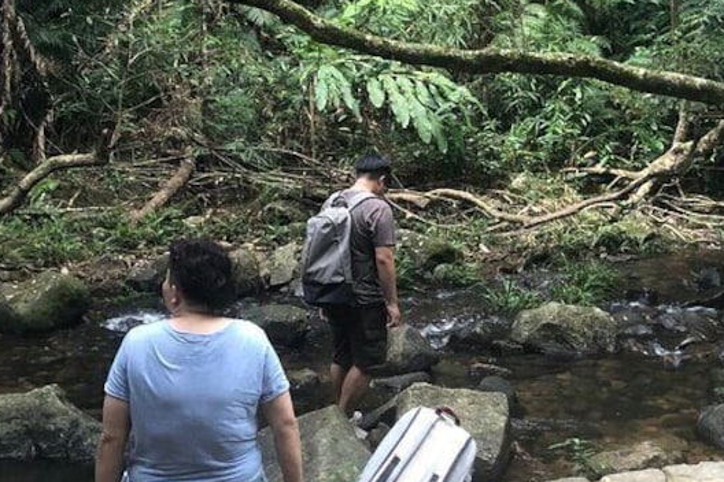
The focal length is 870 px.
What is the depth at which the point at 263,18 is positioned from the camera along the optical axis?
12.7 meters

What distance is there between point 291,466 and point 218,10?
9565 millimetres

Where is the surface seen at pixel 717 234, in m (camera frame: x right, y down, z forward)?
(4.23, -0.07, 10.17)

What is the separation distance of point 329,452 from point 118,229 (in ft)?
20.2

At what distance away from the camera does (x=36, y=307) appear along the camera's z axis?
7.59 metres

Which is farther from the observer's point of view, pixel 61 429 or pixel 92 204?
pixel 92 204

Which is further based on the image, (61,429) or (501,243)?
(501,243)

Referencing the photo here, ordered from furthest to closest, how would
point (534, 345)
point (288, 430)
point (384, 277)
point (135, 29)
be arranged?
point (135, 29)
point (534, 345)
point (384, 277)
point (288, 430)

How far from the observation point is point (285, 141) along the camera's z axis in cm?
1131

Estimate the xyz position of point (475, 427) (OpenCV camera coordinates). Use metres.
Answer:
(0.64, 1.06, 4.91)

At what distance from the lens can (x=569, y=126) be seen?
38.6 ft

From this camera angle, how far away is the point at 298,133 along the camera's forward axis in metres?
11.3

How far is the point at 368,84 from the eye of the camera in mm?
10721

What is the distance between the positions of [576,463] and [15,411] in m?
3.32

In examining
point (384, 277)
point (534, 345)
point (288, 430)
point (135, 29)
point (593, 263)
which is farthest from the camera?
point (135, 29)

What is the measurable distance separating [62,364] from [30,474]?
2065 mm

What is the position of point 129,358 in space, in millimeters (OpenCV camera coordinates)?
(-768, 389, 2943)

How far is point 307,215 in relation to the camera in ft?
34.0

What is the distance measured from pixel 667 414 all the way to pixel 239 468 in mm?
3855

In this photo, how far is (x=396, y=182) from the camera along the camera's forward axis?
1133 cm

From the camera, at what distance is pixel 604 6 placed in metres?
13.7

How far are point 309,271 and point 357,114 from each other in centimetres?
626

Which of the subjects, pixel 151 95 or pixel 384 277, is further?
pixel 151 95
